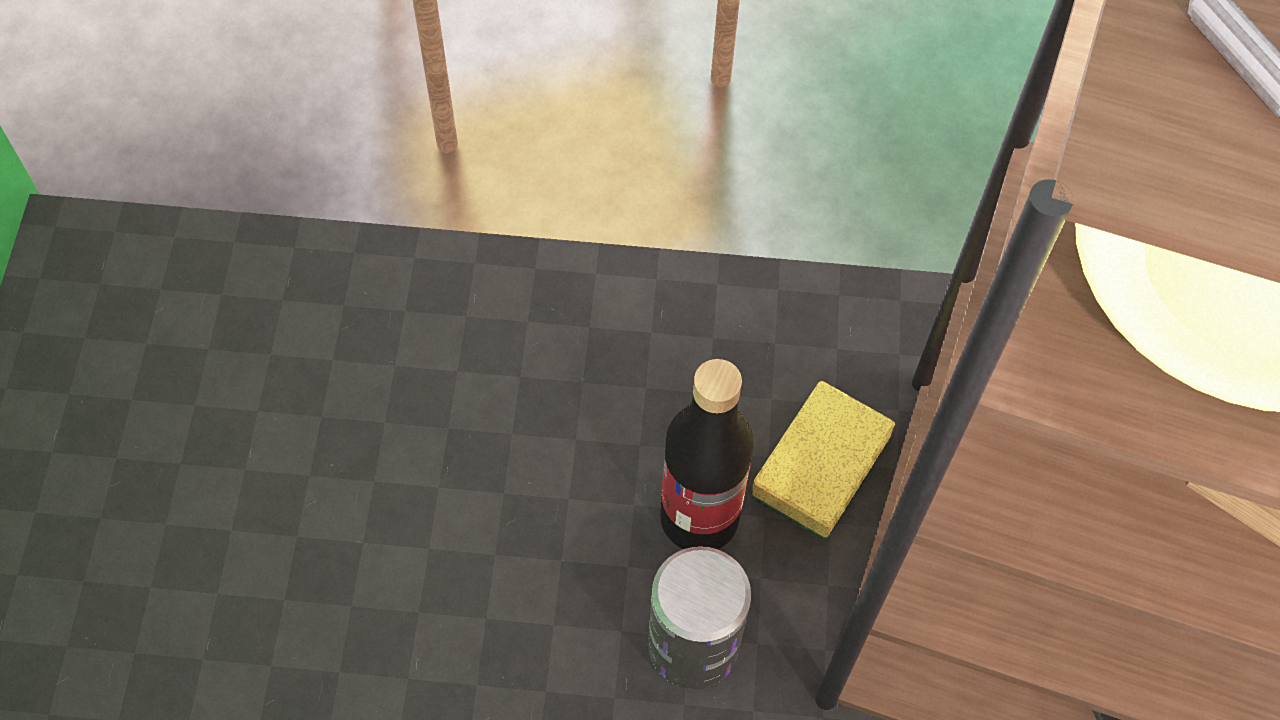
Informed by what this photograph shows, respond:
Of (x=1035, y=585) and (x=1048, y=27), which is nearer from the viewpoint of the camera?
(x=1048, y=27)

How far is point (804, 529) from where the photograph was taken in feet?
3.96

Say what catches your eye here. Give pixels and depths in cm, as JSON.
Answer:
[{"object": "can", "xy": [697, 616], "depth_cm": 104.8}, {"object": "bottle", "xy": [707, 461], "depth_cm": 106.1}]

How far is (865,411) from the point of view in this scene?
4.000ft

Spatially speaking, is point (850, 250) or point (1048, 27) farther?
point (850, 250)

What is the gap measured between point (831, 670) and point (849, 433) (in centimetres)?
21.0

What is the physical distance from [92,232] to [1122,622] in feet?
2.83

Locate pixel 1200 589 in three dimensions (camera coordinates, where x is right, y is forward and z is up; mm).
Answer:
(294, 838, -120)

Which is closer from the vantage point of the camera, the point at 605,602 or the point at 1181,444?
the point at 1181,444

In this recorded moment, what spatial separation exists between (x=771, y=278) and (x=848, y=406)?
0.471 feet

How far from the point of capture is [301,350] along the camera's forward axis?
49.98 inches

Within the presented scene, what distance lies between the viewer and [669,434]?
108.3 centimetres

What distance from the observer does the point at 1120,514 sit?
2.809 ft

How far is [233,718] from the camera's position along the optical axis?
3.721ft

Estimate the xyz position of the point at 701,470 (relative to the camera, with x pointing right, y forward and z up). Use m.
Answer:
(0.041, 1.068, -0.074)

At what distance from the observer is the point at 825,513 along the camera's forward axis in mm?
1180

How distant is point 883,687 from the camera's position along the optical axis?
1.14 m

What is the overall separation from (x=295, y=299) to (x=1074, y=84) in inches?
27.99
